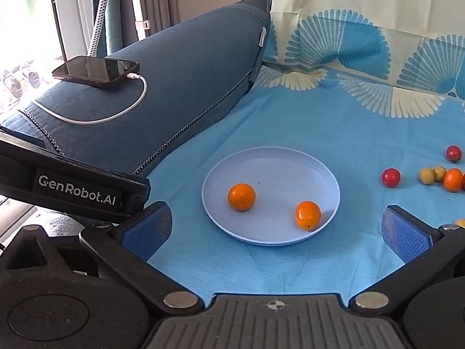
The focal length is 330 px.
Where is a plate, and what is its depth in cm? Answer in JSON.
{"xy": [272, 158], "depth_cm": 52.9}
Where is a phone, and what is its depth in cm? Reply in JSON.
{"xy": [97, 71], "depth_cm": 44.9}
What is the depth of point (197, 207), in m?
0.446
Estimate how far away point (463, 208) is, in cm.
44.0
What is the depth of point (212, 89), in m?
0.630
